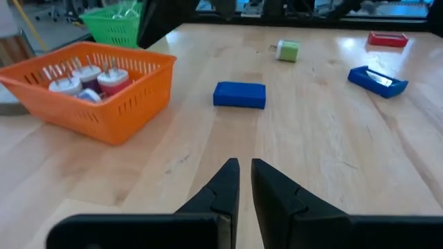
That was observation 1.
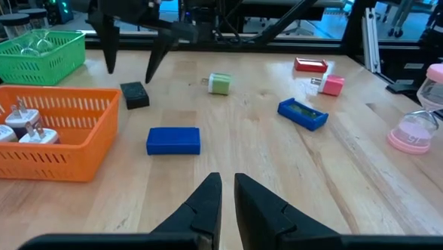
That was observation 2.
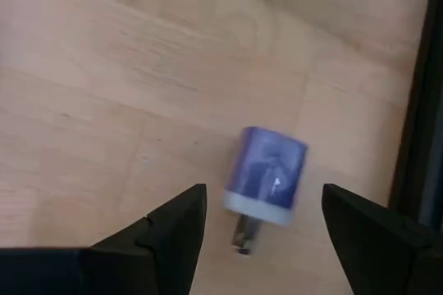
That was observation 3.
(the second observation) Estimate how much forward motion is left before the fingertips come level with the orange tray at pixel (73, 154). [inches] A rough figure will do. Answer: 4
